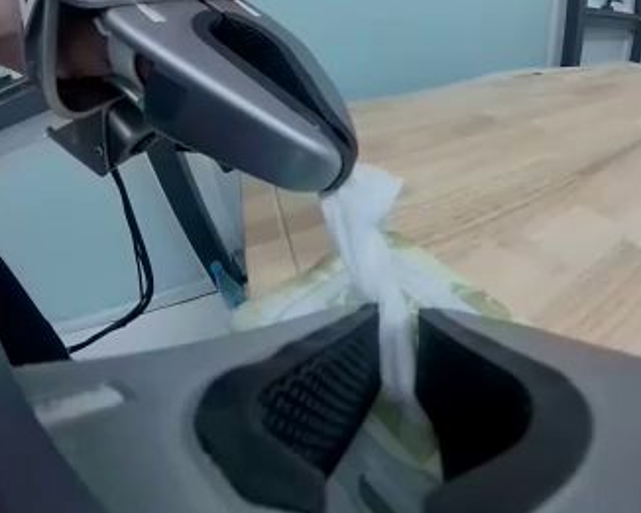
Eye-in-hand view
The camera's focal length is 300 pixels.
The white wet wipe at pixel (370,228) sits 12.8 cm from the camera.
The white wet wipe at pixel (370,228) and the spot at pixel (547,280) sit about 14.7 cm from each other.
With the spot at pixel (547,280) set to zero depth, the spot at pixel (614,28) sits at 66.2 cm.
